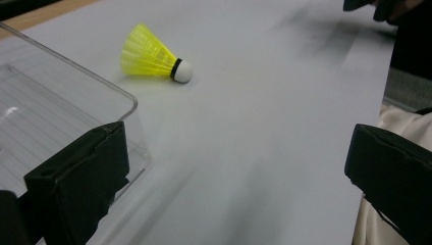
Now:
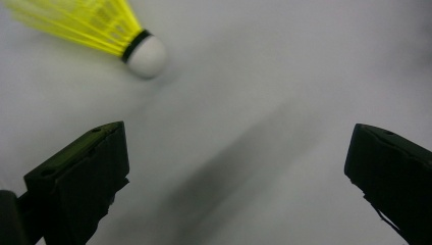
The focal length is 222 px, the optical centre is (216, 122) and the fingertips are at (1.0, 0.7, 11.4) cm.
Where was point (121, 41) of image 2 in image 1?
[169, 67]
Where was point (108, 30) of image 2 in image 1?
[162, 63]
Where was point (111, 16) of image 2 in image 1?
[162, 56]
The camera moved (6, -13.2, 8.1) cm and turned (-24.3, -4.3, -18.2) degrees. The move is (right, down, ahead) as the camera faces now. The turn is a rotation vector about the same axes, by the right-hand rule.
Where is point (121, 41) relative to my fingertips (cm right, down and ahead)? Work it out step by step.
Match in image 1: (169, 67)
Lens distortion: small
Without the rotation = (169, 67) rotated by (24.3, 4.3, 18.2) degrees = (218, -63)
Parallax in y = -63 - 41 = -104 px
Pixels from centre = -63 - 122 = -185 px
Depth = (focal length · move down - pixels from centre · move ahead) / parallax = (222 · (-13.2) - (-185) · 8.1) / (-104) = (-2930.4 - (-1498.5)) / (-104) = -1431.9 / (-104) = 13.8 cm
Right of the camera = (x - centre x) · depth / focal length = (121 - 216) · 13.8 / 222 = -5.9 cm
Down from the camera = (y - centre y) · depth / focal length = (41 - 122) · 13.8 / 222 = -5.0 cm
Offset = (right, down, depth) - fingertips = (-5.9, -5.0, 13.8) - (1.0, 0.7, 11.4) = (-6.9, -5.7, 2.4) cm
Between the fingers? no
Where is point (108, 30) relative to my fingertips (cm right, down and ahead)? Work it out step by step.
Match in image 1: (162, 63)
Lens distortion: small
Without the rotation = (162, 63) rotated by (24.3, 4.3, 18.2) degrees = (211, -72)
Parallax in x = 211 - 108 = 103 px
Pixels from centre = 211 - 216 = -5 px
Depth = (focal length · move right - pixels from centre · move ahead) / parallax = (222 · 6 - (-5) · 8.1) / 103 = (1332 - (-40.5)) / 103 = 1372.5 / 103 = 13.3 cm
Right of the camera = (x - centre x) · depth / focal length = (108 - 216) · 13.3 / 222 = -6.5 cm
Down from the camera = (y - centre y) · depth / focal length = (30 - 122) · 13.3 / 222 = -5.5 cm
Offset = (right, down, depth) - fingertips = (-6.5, -5.5, 13.3) - (1.0, 0.7, 11.4) = (-7.5, -6.2, 1.9) cm
Between the fingers? no
